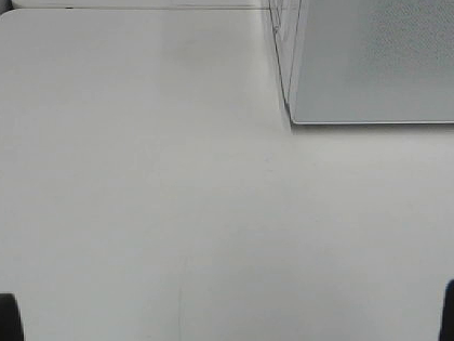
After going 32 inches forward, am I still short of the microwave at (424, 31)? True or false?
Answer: false
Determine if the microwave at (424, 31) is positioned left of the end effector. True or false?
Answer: false
